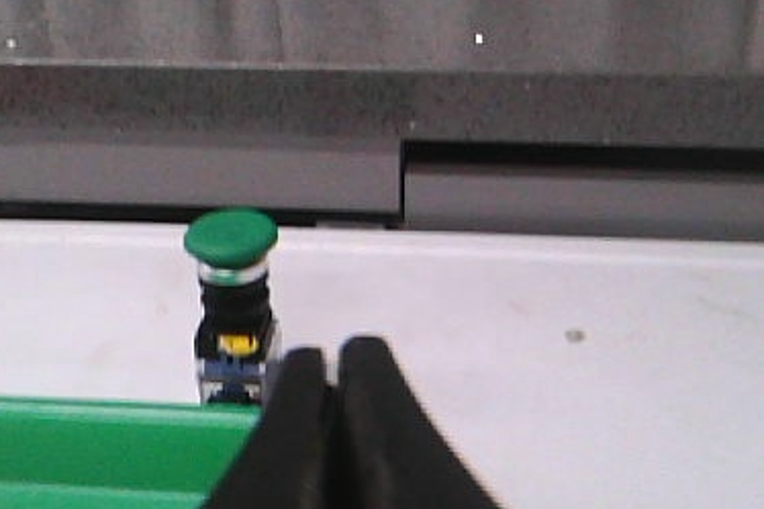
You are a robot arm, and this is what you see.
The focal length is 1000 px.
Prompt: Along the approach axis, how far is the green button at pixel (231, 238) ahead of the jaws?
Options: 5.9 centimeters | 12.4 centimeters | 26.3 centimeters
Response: 26.3 centimeters

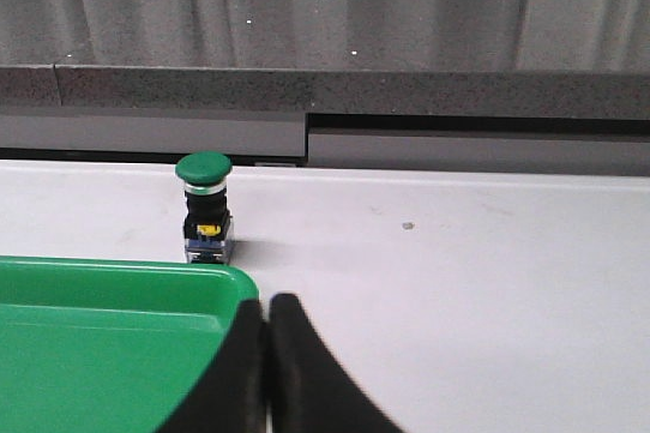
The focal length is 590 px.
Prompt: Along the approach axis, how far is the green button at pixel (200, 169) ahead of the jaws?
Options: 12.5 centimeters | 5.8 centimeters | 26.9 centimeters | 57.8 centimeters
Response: 26.9 centimeters

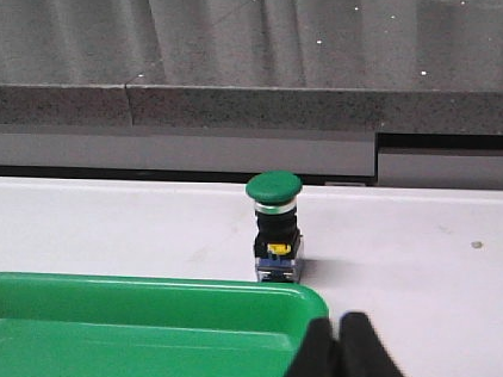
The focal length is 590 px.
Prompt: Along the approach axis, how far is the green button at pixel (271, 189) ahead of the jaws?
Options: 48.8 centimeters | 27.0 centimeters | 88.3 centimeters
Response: 27.0 centimeters

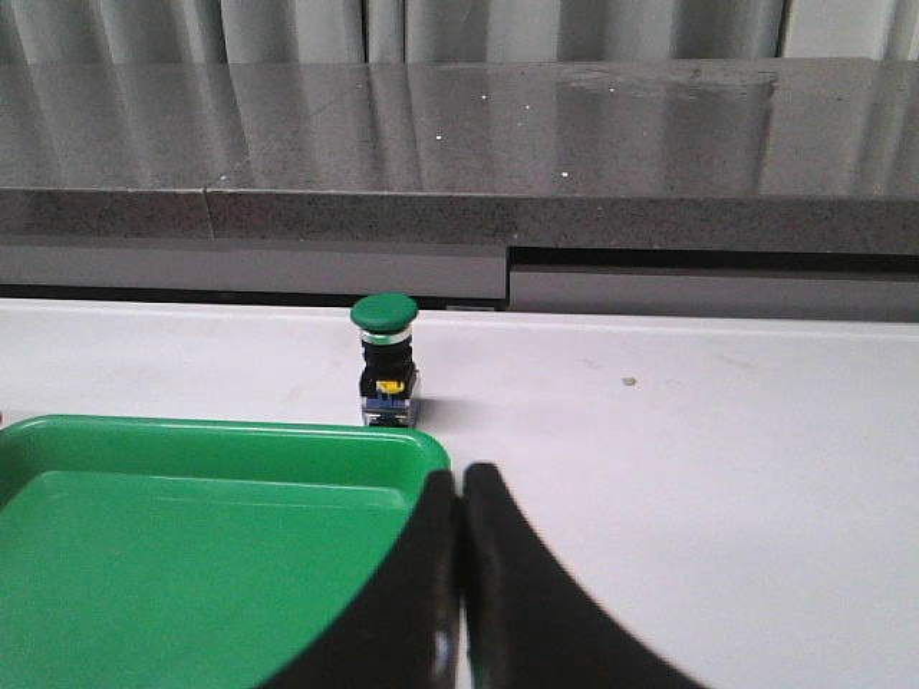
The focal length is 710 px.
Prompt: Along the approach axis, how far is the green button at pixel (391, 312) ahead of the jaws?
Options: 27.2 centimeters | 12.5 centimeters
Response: 27.2 centimeters

